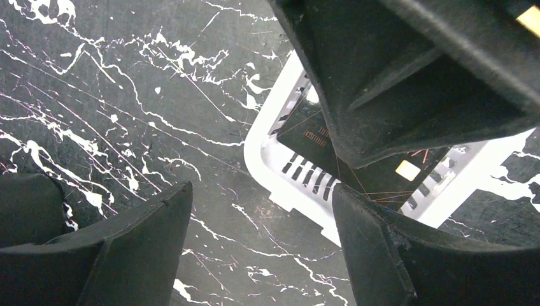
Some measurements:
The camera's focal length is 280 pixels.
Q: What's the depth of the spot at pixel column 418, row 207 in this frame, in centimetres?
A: 15.3 centimetres.
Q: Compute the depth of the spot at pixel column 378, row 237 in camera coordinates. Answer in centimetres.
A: 9.0 centimetres.
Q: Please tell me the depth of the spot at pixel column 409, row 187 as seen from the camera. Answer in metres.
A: 0.159 metres.
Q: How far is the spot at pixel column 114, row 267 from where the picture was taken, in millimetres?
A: 74 millimetres.
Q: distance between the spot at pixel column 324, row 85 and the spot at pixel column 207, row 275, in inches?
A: 7.8 inches.
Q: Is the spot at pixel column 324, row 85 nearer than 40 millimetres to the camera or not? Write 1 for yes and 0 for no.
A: 0
